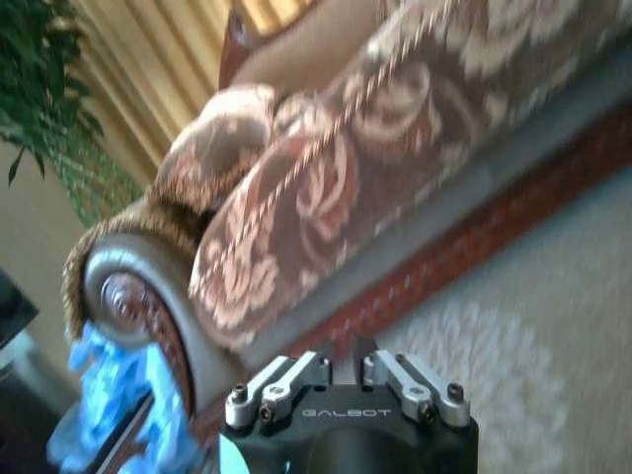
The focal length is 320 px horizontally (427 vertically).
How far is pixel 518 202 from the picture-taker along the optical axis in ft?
2.024

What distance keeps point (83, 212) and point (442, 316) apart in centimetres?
184.9

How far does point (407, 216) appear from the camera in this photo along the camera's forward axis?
25.74 inches

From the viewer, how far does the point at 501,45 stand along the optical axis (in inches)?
18.95

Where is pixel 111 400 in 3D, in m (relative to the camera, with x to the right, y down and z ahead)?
(-0.771, 0.437, 1.183)

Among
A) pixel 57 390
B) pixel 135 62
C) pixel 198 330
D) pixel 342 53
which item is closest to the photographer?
pixel 198 330

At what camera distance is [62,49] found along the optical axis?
1.657 m

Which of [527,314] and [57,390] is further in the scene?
[57,390]

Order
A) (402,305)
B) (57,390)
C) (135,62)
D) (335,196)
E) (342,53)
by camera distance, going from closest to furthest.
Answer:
(335,196), (402,305), (342,53), (57,390), (135,62)

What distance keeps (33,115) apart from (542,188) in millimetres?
2016

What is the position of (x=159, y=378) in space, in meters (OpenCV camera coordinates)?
(-0.504, 0.321, 1.011)

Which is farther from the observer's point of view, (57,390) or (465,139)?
(57,390)

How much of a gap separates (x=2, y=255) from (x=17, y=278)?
0.378ft

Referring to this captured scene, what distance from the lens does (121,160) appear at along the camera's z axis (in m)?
2.340

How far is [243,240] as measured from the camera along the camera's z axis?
2.151 ft

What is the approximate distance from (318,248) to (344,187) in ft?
0.336

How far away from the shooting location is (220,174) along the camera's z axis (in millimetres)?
769

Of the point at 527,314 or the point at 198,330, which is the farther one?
the point at 198,330

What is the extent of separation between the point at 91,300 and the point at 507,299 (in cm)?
97.3

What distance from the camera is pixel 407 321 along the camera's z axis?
0.820 m

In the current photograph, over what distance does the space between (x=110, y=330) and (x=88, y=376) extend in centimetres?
59.4

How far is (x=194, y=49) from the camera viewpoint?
7.026 ft

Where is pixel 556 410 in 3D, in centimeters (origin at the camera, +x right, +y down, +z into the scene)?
(35.8, 18.8, 47.9)
